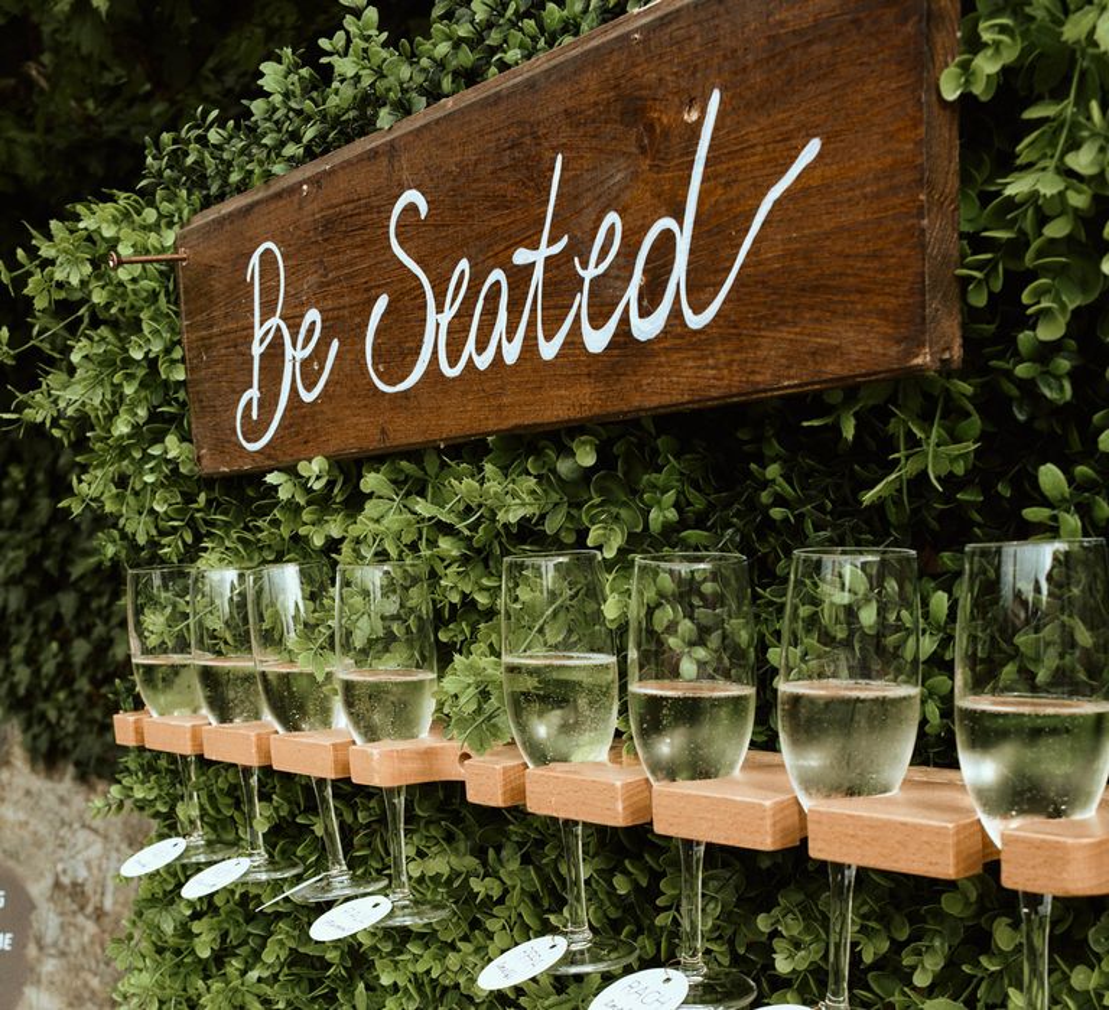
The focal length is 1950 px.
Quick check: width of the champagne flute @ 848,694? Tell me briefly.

Something like 5.7 centimeters.

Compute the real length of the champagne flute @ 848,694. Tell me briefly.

I make the champagne flute @ 848,694 about 19.0 centimeters.

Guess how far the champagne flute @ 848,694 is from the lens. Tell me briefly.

That's 79.5 centimeters.

